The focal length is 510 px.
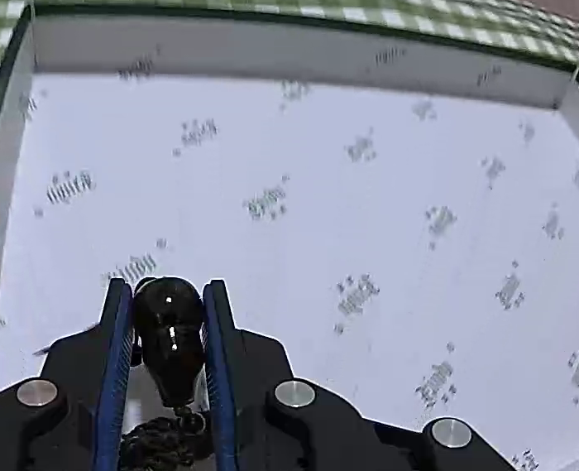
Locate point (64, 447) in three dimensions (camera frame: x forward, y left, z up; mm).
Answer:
(69, 33, -34)

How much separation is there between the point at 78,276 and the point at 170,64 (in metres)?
0.112

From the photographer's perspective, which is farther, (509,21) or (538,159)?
(509,21)

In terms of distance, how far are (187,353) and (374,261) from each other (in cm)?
9.6

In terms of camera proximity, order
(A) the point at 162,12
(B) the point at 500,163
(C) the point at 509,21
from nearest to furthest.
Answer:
(A) the point at 162,12 → (B) the point at 500,163 → (C) the point at 509,21

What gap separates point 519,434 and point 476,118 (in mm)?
173

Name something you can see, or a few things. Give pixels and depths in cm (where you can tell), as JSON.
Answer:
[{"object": "shiny black pendant", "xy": [169, 333], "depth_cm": 11.4}, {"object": "dark cord", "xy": [160, 444]}, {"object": "box", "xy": [342, 217], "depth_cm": 19.8}]

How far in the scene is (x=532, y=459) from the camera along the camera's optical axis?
158 millimetres

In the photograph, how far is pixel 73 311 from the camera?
5.65 inches

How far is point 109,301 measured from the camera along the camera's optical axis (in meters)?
0.108

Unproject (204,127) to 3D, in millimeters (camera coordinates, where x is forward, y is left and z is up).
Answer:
(207, 35, 45)

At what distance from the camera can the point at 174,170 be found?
0.188 m

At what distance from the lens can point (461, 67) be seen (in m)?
0.268

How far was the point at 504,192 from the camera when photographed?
0.782 ft

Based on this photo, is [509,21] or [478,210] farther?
[509,21]

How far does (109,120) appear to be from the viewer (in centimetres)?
19.4

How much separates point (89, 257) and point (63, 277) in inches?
0.45

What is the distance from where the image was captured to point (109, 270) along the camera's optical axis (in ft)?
0.511
